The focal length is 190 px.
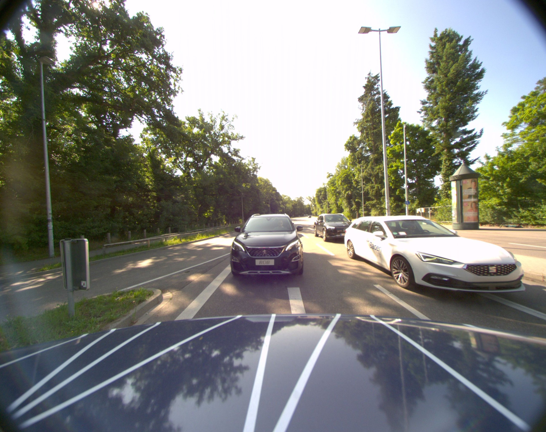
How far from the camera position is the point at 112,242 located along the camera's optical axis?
49.6 ft

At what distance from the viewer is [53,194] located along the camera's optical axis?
38.0ft

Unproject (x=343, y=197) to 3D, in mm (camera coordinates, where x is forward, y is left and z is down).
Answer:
(50919, -18302, -5330)

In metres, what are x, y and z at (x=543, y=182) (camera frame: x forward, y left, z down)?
(14.39, -20.21, -2.67)

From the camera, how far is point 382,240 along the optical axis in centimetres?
451

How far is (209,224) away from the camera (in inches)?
1158

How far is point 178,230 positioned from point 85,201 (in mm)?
8503

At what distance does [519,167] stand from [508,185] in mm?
2032

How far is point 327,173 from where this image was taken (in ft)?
242

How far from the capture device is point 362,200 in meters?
44.2

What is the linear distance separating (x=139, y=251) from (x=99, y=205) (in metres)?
6.00

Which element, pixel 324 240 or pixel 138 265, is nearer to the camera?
pixel 138 265

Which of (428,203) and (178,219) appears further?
(428,203)

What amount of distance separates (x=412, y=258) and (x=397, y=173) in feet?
109

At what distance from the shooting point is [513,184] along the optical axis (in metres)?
15.8

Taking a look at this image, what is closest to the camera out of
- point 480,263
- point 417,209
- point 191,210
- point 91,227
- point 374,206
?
point 480,263

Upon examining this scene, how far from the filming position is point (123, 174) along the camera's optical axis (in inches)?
661

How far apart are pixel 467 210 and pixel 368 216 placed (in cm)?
3006

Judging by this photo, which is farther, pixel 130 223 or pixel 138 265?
pixel 130 223

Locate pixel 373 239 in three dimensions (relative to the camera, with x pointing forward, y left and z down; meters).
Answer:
(4.76, -2.46, 0.53)

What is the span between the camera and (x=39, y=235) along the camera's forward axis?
10397mm

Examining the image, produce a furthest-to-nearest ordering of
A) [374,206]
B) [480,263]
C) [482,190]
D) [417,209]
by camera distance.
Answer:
[374,206], [417,209], [482,190], [480,263]

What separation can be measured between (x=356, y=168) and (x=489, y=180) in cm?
2771
